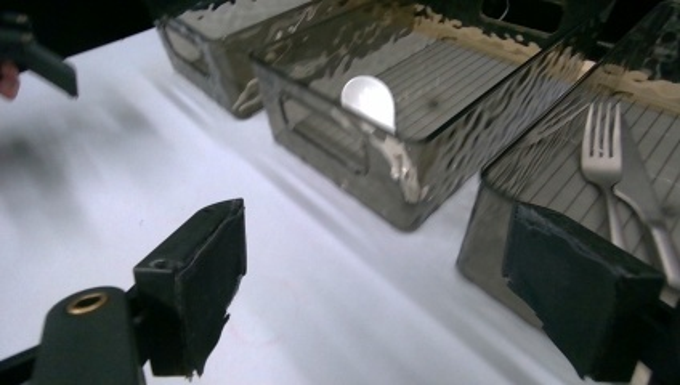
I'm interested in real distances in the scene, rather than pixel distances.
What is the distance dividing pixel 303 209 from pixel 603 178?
0.21 meters

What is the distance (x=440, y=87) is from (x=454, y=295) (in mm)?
215

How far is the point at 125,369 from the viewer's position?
1.75 inches

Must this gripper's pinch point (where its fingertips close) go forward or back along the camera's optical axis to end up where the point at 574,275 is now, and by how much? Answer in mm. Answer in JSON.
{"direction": "back", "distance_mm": 42}

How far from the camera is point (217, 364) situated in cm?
18.0

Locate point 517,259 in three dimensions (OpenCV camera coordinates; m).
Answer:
(0.045, 0.017, 0.089)

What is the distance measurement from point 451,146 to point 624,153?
15.9cm

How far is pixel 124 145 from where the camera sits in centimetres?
31.5

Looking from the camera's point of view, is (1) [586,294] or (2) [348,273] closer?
(1) [586,294]

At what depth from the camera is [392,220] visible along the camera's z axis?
0.22m

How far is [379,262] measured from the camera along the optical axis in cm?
21.2

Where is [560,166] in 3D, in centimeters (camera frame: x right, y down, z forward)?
(16.1, -1.9, 25.2)

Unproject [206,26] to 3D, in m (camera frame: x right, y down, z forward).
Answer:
(-0.155, -0.193, 0.404)

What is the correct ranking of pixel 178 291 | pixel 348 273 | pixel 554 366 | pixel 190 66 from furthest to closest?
pixel 190 66, pixel 348 273, pixel 554 366, pixel 178 291

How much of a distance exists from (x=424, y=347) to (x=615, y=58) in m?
0.23

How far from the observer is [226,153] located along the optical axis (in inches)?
11.63

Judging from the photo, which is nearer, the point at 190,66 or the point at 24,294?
the point at 24,294

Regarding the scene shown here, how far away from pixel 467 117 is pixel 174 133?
259mm

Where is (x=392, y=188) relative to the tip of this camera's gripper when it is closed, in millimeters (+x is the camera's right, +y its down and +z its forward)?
(22, -9, 91)

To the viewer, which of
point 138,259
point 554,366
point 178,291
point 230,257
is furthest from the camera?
point 138,259

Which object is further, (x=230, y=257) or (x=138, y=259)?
(x=138, y=259)

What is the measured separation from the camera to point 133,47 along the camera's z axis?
457 millimetres

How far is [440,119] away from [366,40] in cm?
11.5

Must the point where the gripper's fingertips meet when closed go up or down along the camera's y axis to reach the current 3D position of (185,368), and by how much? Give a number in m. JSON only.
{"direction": "down", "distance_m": 0.025}

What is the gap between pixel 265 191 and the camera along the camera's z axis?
26.0 centimetres

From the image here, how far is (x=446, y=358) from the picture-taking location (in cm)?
17.2

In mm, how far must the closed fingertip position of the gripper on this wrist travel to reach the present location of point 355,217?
125
